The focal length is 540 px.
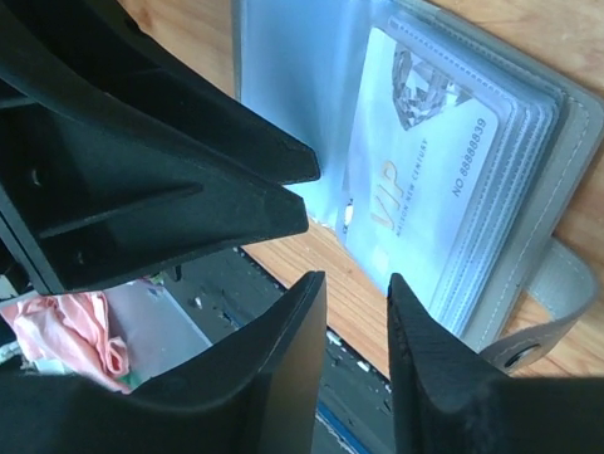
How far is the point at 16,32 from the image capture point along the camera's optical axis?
0.151m

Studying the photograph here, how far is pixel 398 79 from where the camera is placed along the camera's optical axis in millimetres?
153

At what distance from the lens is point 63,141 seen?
167mm

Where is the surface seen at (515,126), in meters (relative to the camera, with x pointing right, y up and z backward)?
(0.052, 0.024, -0.125)

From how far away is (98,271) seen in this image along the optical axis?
0.607 feet

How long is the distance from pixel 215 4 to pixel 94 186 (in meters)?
0.125

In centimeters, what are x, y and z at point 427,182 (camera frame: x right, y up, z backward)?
(3.7, 1.3, -15.6)

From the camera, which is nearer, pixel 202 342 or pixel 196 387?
pixel 196 387

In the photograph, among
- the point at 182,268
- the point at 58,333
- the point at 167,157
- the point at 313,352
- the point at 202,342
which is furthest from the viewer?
the point at 58,333

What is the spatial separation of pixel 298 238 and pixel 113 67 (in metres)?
0.116

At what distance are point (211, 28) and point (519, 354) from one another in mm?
217

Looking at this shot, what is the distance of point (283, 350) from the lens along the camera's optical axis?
91mm

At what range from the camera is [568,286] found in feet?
0.463

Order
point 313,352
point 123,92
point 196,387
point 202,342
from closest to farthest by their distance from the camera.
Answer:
point 196,387 < point 313,352 < point 123,92 < point 202,342

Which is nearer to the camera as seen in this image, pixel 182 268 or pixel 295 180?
pixel 295 180

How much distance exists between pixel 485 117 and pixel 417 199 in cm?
3.9

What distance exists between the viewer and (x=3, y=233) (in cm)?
17.1

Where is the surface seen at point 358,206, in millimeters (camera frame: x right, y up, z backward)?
(21, 7, -192)

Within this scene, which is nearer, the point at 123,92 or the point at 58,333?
the point at 123,92

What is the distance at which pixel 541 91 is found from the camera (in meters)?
0.126

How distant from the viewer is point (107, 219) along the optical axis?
183 millimetres

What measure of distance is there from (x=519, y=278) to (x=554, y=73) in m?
0.059

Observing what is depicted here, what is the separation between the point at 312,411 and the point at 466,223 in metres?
0.067
